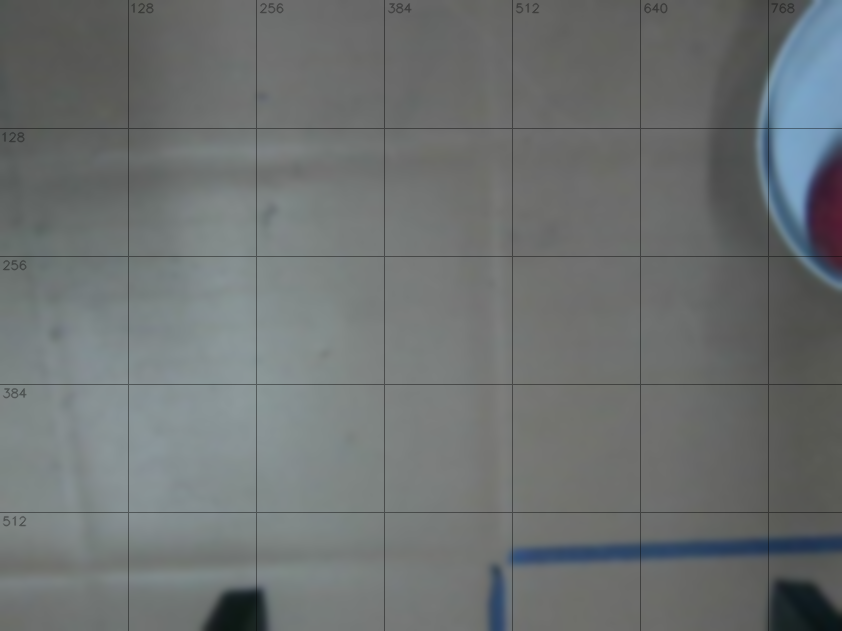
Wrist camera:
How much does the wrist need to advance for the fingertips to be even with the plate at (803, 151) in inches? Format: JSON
{"estimate_in": 11.1}

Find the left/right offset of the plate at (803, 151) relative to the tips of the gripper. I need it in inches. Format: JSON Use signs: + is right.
{"right_in": 6.6}

